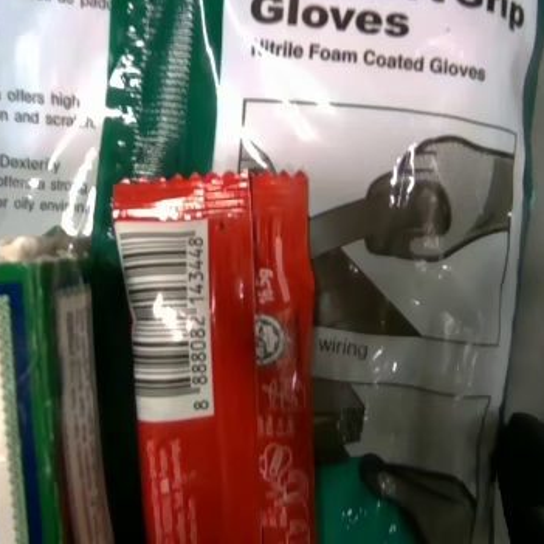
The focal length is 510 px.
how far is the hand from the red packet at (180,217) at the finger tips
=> Around 4.6 cm.
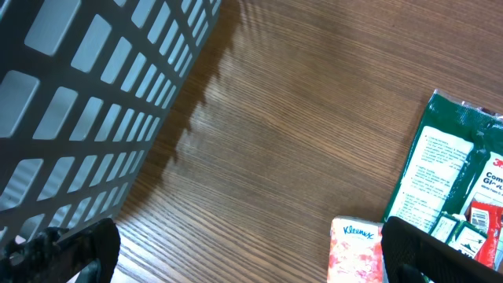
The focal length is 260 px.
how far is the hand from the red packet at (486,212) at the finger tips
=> Around 30.5 cm.
